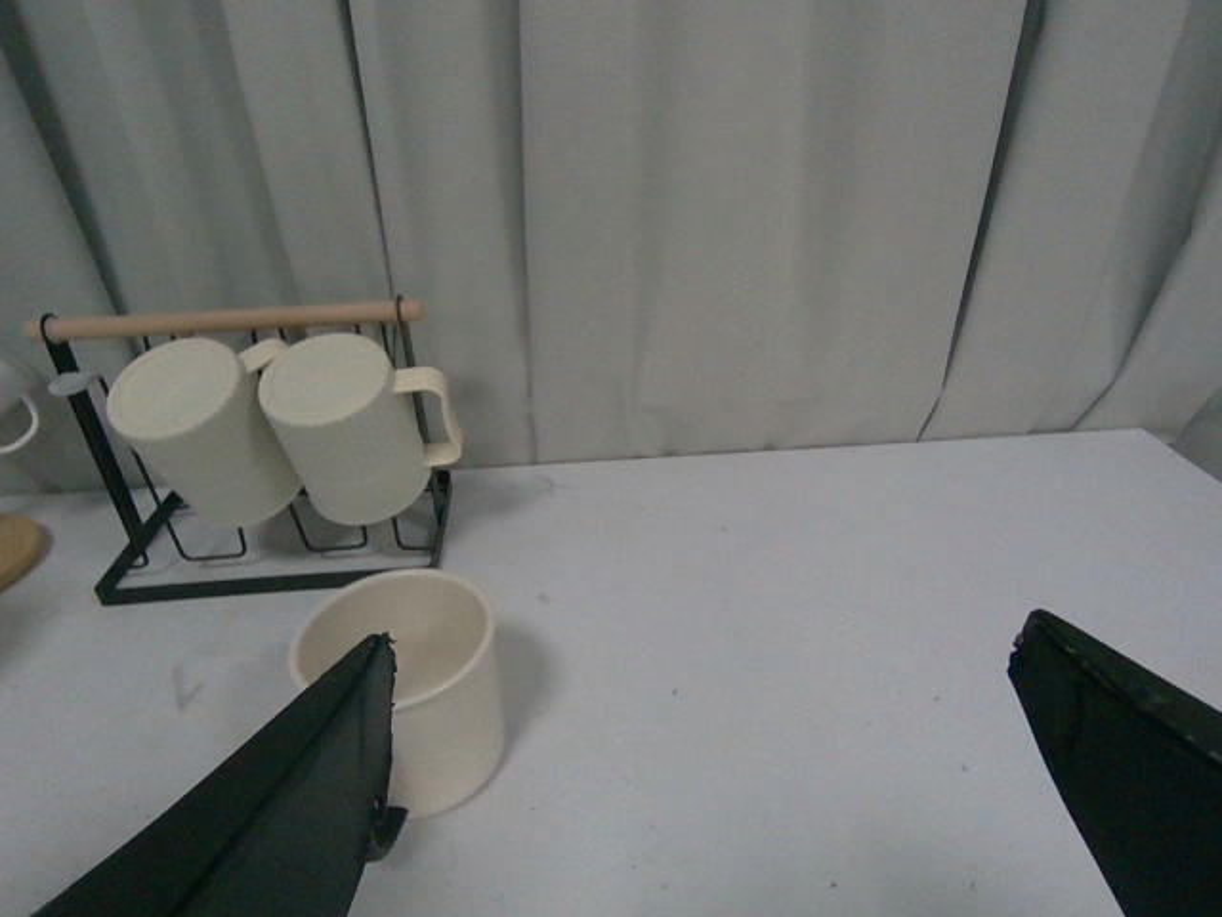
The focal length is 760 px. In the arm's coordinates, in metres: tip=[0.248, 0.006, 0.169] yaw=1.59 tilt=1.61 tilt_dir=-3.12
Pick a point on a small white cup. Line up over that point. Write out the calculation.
Small white cup: at (184, 402)
Spot straight below the gripper: below the picture
Gap right in the picture ~ -0.252 m
Gap up in the picture ~ 0.315 m
Picture right, in the arm's axes = (cos(yaw), sin(yaw)) = (cos(1.59), sin(1.59)) = (-0.019, 1.000)
Picture up, in the arm's axes = (-sin(yaw), cos(yaw)) = (-1.000, -0.019)
Move = gap right * picture right + gap up * picture up = -0.252 * (-0.019, 1.000) + 0.315 * (-1.000, -0.019) = (-0.310, -0.258) m
Goal = tip + move = (0.248, 0.006) + (-0.310, -0.258) = (-0.062, -0.252) m
Length of the move = sqrt((-0.310)**2 + (-0.258)**2) = 0.403 m
Lined up before the move (within 0.02 m)? 0.403 >= 0.02, so no
